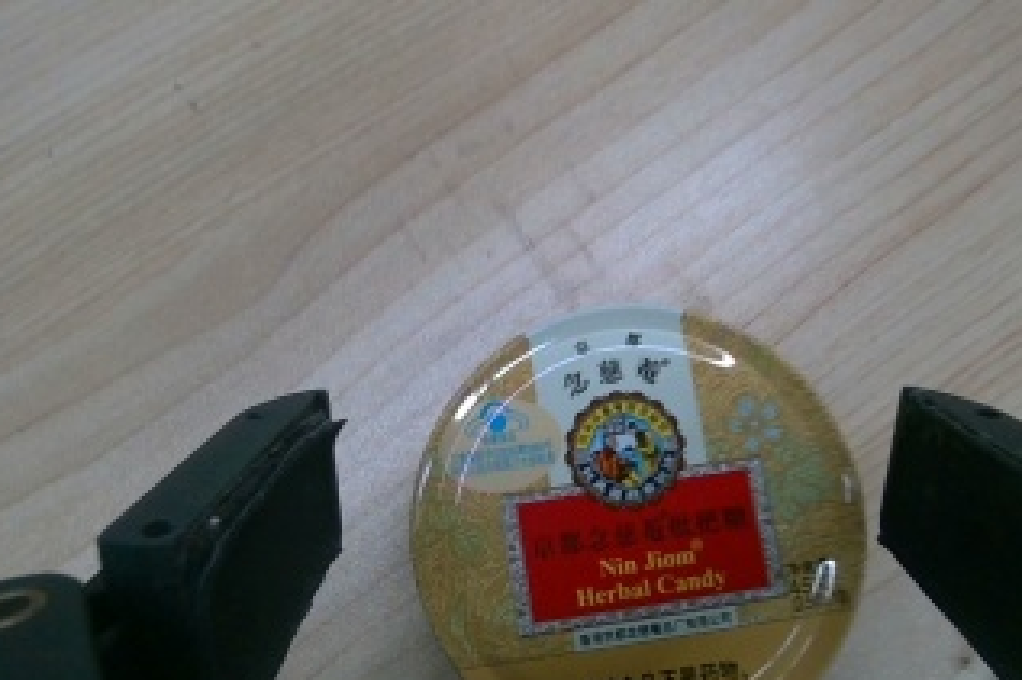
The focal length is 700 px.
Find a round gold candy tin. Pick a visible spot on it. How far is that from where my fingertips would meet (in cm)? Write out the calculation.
Where the fingertips would meet: at (598, 433), depth ≈ 11.4 cm
Round gold candy tin: at (639, 523), depth ≈ 10.6 cm
Ahead = object depth - fingertip depth = 10.6 - 11.4 = -0.8 cm
Right of the fingertips ≈ 0.6 cm
Down from the fingertips ≈ 1.3 cm
Straight-line distance = √(ahead² + right² + down²) = √((-0.8)² + 0.6² + 1.3²) = 1.6 cm
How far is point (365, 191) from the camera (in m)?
0.145
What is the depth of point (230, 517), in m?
0.068
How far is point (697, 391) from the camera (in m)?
0.110
